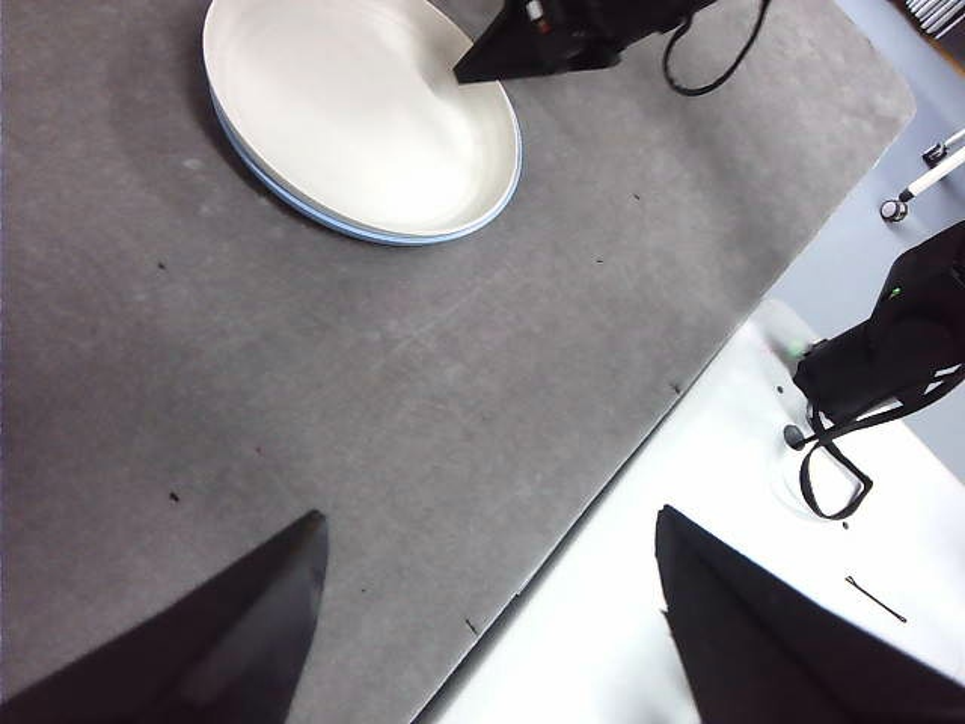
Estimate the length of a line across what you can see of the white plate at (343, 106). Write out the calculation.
Actual size ≈ 19.5 cm
Edge pixels: (222, 122), (516, 122)
Size in the image = 516 − 222 = 294 px
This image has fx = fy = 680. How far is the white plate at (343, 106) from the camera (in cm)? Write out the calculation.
Depth = focal length × actual size / size in the image = 680 × 19.5 / 294 = 45.1 cm
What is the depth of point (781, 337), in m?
0.546
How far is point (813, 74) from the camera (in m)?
0.739
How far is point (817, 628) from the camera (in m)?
0.081
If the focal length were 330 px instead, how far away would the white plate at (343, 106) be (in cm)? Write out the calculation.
Depth = focal length × actual size / size in the image = 330 × 19.5 / 294 = 21.9 cm
